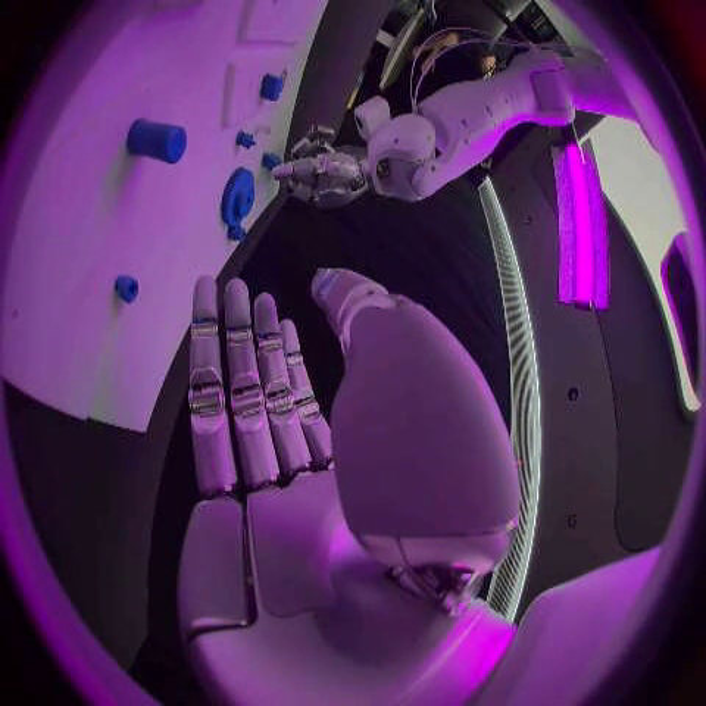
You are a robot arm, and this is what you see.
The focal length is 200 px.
Which is nearer to the camera, would you say: the spot at [499, 203] or the spot at [471, 272]?
[A] the spot at [471, 272] [B] the spot at [499, 203]
Answer: A
Estimate how far from the lens the spot at [205, 214] is.
[A] 0.16 meters [B] 0.10 meters
Answer: A
If you measured from the camera, would the spot at [481, 265] or the spot at [443, 262] be closer?
[A] the spot at [481, 265] [B] the spot at [443, 262]
Answer: B
Work out whether the spot at [187, 284] or the spot at [436, 249] is the more distant one.
[A] the spot at [187, 284] [B] the spot at [436, 249]
Answer: B
